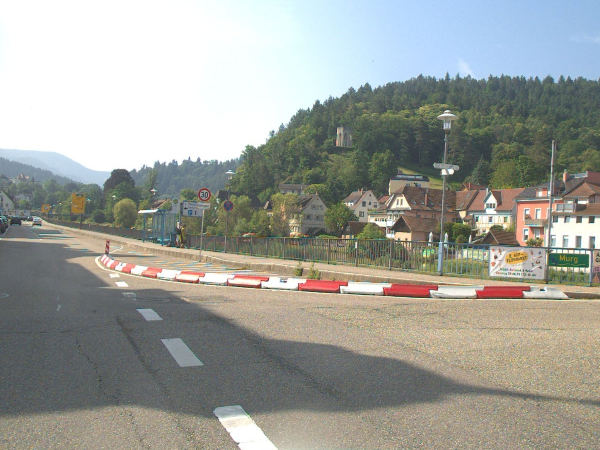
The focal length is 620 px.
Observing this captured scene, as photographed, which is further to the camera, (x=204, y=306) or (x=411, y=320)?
(x=204, y=306)

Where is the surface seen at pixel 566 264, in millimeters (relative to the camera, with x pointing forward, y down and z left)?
(15666, 958, -6775)

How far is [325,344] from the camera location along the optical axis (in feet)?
24.7

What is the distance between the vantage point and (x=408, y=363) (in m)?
6.61

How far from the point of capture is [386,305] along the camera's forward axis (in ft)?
37.5

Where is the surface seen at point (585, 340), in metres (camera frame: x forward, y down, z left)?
(8.06, 1.43, -3.73)

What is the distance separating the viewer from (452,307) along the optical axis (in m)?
11.4

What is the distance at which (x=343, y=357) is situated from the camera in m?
6.92

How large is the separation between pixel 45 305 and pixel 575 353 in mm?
8422

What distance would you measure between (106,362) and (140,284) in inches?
363

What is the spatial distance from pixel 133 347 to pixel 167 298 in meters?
4.92

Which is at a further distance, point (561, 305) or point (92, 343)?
point (561, 305)

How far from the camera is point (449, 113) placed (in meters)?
17.0

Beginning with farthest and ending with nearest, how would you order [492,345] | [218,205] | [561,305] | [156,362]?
[218,205], [561,305], [492,345], [156,362]

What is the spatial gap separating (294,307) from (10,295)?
570 cm

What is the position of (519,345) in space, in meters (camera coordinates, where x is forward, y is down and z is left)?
(7.53, 1.40, -2.67)

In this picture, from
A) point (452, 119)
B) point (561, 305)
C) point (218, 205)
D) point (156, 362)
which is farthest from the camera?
point (218, 205)

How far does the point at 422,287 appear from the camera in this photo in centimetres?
1373

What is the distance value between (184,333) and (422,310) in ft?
14.9

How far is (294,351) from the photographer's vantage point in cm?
739

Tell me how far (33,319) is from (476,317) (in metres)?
6.71

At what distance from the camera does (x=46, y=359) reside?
6645 mm
